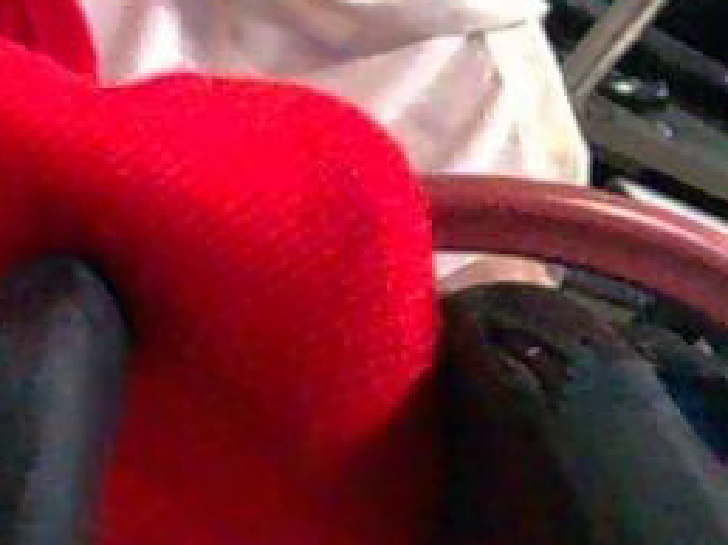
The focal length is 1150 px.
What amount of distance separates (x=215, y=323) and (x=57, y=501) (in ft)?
0.09

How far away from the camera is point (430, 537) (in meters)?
0.09

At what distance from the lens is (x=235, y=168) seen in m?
0.09

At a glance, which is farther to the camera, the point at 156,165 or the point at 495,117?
the point at 495,117

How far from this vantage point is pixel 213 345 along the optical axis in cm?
9.0

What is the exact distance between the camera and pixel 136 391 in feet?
0.32

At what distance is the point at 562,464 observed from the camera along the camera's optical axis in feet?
0.24

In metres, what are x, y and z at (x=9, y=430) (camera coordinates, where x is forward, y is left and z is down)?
(0.069, 0.022, 0.010)

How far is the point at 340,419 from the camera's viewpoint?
3.48 inches

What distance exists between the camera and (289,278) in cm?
8.6

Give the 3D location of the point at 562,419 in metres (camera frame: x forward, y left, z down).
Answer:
(0.076, -0.012, 0.009)

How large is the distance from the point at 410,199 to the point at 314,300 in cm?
1.1

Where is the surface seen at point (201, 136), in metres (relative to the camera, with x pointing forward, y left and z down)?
(0.091, 0.013, -0.011)

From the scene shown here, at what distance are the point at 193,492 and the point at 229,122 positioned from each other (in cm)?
3.2

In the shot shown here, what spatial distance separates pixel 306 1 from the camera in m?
0.44

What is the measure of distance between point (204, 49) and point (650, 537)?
1.366 ft

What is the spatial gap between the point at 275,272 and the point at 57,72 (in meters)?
0.03

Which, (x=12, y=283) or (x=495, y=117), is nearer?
(x=12, y=283)

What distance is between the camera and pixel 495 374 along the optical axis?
84 mm

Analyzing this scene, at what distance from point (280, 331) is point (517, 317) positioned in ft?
0.06
